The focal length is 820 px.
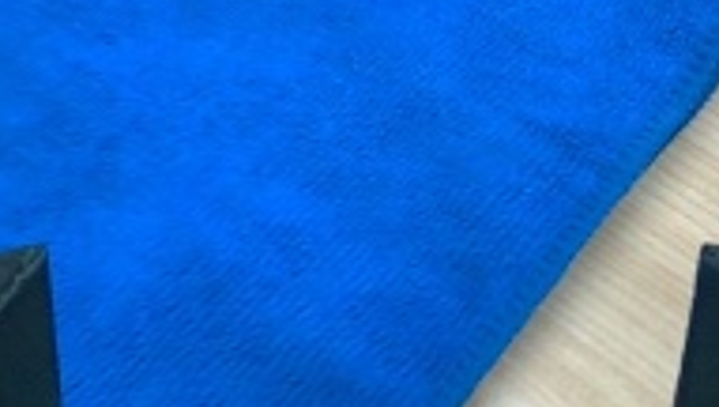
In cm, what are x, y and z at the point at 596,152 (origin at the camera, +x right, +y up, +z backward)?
(4.7, 1.0, -16.8)

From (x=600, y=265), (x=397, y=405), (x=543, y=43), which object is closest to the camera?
(x=397, y=405)

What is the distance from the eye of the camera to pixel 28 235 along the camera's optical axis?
0.500 ft

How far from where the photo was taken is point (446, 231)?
15.8 centimetres

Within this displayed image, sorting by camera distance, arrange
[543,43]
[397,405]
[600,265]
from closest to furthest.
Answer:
[397,405]
[600,265]
[543,43]

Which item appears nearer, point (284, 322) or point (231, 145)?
point (284, 322)

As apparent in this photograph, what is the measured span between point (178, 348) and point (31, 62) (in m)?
0.077

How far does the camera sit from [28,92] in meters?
0.171

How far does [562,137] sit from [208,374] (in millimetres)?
85

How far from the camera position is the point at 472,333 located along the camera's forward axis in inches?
5.79

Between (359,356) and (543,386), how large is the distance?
0.033 m

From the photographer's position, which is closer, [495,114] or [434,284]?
[434,284]

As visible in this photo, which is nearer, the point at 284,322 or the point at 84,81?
the point at 284,322

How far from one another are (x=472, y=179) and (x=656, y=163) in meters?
0.042

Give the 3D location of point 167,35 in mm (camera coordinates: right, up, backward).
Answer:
(-43, 38, -183)

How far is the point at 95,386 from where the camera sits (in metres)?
0.136

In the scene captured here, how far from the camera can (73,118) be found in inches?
6.64

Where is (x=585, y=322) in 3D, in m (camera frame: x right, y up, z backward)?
(0.042, -0.022, -0.155)

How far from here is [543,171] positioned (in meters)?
0.165

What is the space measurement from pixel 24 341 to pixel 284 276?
70mm

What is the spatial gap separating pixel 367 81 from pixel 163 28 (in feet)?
0.158

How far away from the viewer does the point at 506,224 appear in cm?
15.9

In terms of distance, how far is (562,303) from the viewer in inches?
6.17
